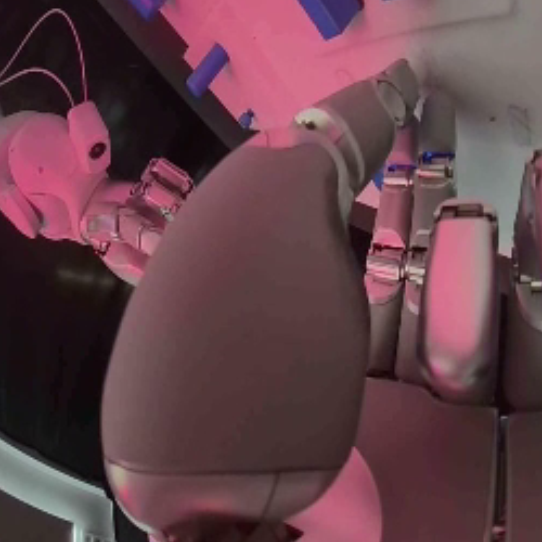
- what is distance of the spot at (x=488, y=126) to the camera
- ~9.7 cm
- From the camera, how far is the spot at (x=428, y=7)?
- ~7.1 cm
- How much more distant from the viewpoint is the spot at (x=237, y=63) than the spot at (x=469, y=11)?
- ~15.6 cm
- How far does the camera sit from the spot at (x=220, y=22)?
- ~18.9 cm
- Tell me: the spot at (x=378, y=5) or the spot at (x=194, y=1), which is nearer the camera?
- the spot at (x=378, y=5)
